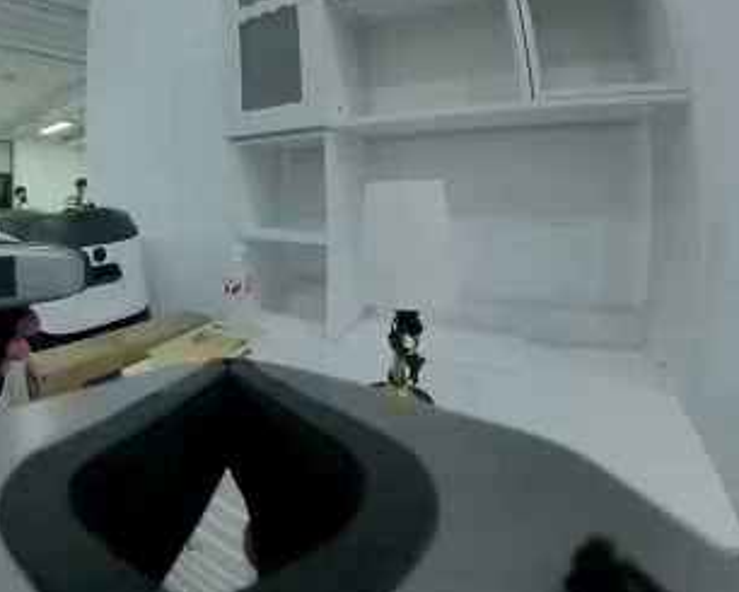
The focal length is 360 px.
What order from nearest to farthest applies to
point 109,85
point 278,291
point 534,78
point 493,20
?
point 534,78 < point 493,20 < point 278,291 < point 109,85

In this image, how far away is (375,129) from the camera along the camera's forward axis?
2.702ft

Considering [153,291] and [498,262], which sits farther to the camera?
[153,291]

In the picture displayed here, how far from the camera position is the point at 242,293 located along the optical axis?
914 mm

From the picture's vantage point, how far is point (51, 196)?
9.991ft

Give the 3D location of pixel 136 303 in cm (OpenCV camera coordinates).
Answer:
(-86.1, 7.3, 123.1)

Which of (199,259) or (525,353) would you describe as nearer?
(525,353)

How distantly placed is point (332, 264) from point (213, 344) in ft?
1.066

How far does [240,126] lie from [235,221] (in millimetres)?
255

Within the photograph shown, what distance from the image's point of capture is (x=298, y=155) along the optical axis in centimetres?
104.8

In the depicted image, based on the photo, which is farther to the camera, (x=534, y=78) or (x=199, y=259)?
(x=199, y=259)

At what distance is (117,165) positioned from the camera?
1388 millimetres

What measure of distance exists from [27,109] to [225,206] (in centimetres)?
353.0

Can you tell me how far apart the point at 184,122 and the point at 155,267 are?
2.195ft

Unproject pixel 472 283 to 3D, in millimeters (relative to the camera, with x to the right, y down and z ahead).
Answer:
(265, -26, 1016)

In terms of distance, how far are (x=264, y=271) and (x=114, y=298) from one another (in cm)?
60.9

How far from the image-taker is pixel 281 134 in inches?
31.33

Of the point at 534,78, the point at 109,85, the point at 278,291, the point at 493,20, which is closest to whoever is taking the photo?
the point at 534,78

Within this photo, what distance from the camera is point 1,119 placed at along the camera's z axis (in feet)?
7.689

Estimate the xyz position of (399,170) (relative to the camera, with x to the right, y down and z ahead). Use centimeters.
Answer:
(9.3, -32.9, 98.5)

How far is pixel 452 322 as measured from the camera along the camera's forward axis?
1042mm

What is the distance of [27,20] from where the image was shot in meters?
1.291

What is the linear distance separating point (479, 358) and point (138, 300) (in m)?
1.168
